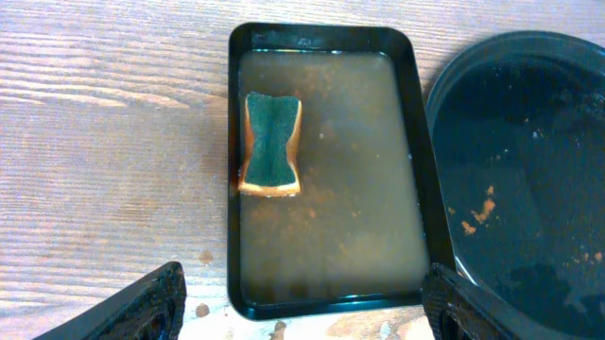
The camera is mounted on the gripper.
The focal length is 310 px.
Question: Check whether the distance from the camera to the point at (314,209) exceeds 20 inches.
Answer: nope

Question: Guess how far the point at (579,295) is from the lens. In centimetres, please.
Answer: 29.5 centimetres

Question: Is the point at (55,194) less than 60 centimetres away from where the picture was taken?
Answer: yep

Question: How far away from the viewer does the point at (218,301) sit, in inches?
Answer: 10.2 inches

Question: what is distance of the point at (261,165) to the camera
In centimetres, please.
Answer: 26.4 centimetres

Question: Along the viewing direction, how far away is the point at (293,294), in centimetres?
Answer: 26.5 centimetres

